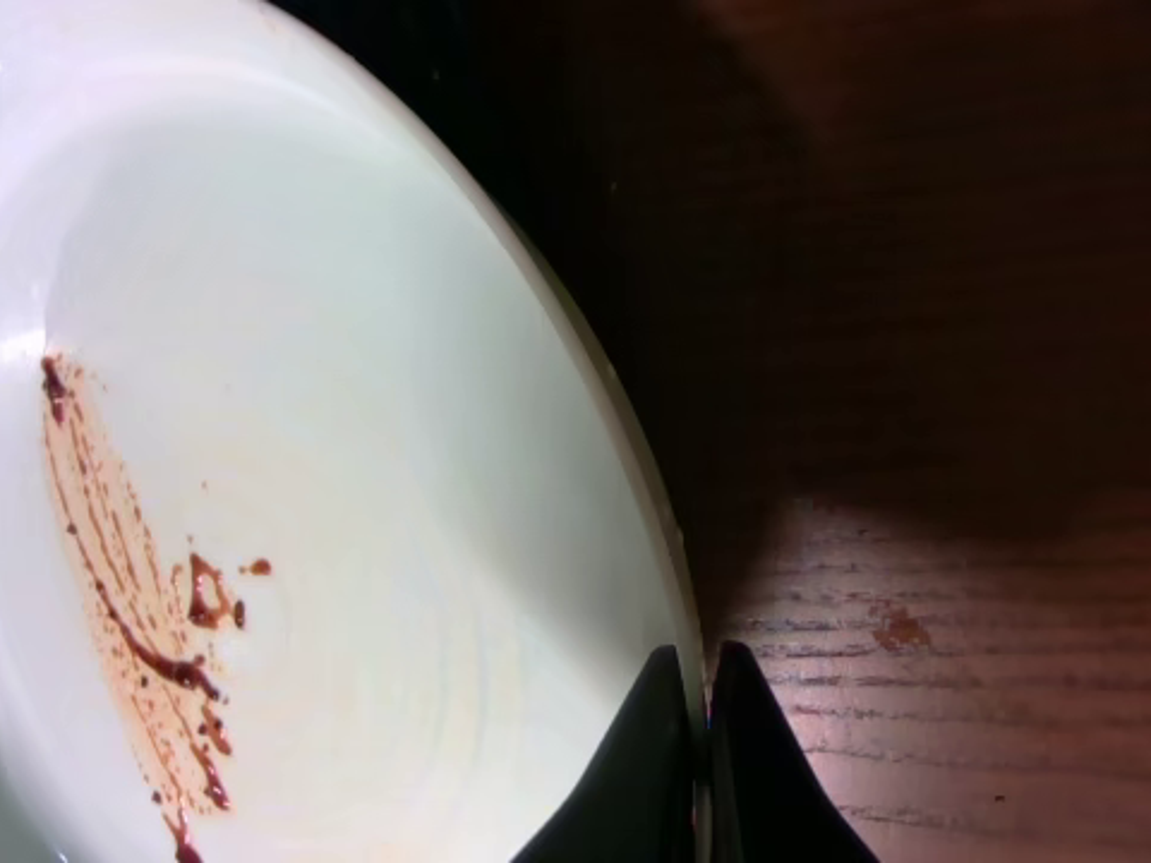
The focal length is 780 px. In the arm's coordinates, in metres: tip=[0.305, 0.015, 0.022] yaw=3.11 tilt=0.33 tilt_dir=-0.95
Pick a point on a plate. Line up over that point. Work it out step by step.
Plate: at (274, 375)
Going straight down, the gripper lands at: (725, 623)
Gap right in the image ≈ -0.065 m
Gap up in the image ≈ 0.039 m
Image right, in the arm's axes = (cos(yaw), sin(yaw)) = (cos(3.11), sin(3.11)) = (-1.000, 0.032)
Image up, in the arm's axes = (-sin(yaw), cos(yaw)) = (-0.032, -1.000)
Move = gap right * image right + gap up * image up = -0.065 * (-1.000, 0.032) + 0.039 * (-0.032, -1.000) = (0.064, -0.041) m
Goal = tip + move = (0.305, 0.015) + (0.064, -0.041) = (0.369, -0.026) m
Distance to move = sqrt(0.064^2 + (-0.041)^2) = 0.076 m
Already lined up (within 0.02 m)? 0.076 >= 0.02, so no
